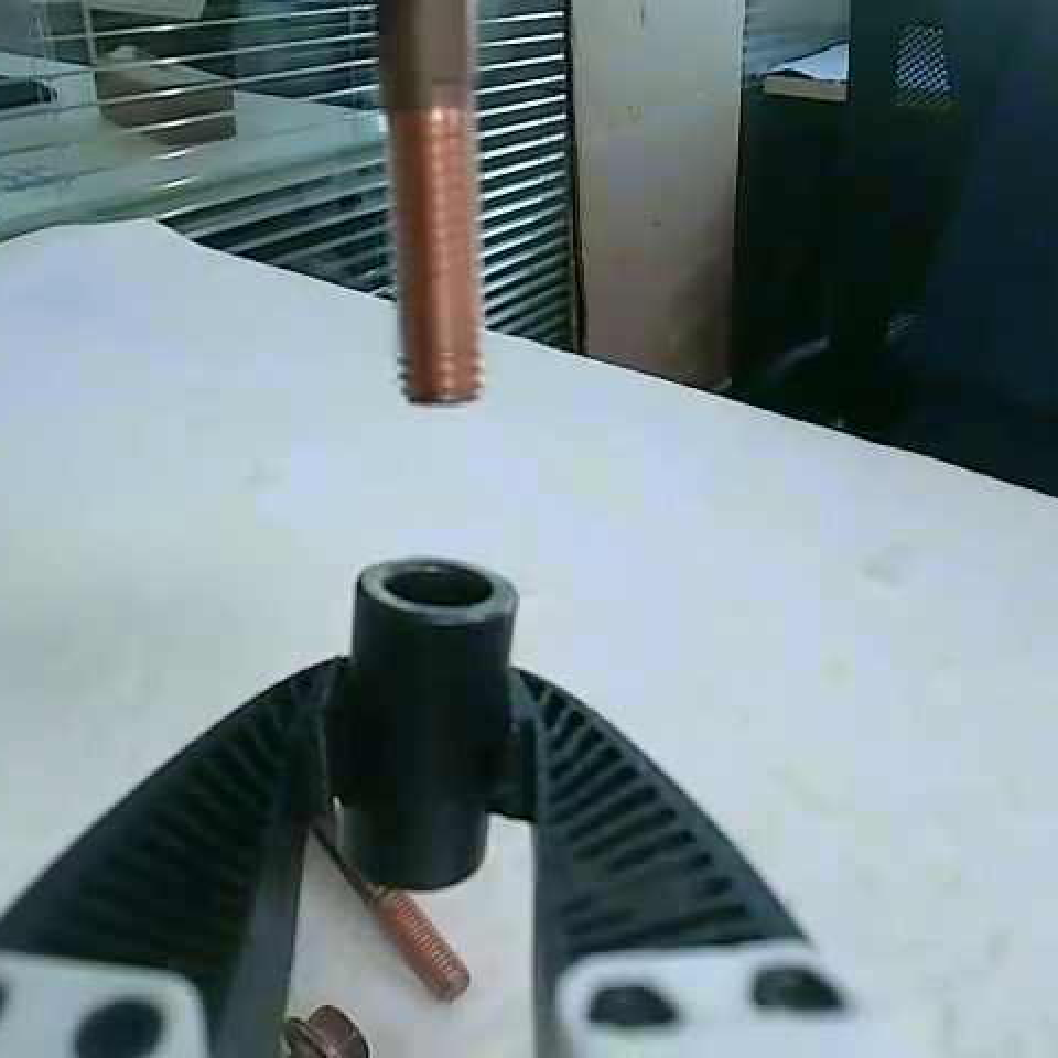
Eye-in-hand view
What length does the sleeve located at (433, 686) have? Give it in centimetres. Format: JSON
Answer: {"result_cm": 4.2}
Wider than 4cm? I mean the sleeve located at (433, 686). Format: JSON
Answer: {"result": false}
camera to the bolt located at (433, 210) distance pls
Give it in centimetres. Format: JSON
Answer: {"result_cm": 10.3}
